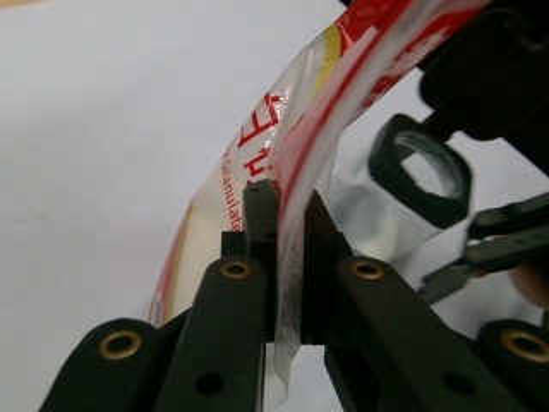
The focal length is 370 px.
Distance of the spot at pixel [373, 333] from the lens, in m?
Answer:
0.06 meters
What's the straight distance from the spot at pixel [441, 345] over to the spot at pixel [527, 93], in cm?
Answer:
27 centimeters
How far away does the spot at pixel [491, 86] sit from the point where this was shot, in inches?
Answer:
10 inches
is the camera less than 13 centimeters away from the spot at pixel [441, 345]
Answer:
yes
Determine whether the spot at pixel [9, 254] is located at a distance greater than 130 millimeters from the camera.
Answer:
yes
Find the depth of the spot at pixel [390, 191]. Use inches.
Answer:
10 inches
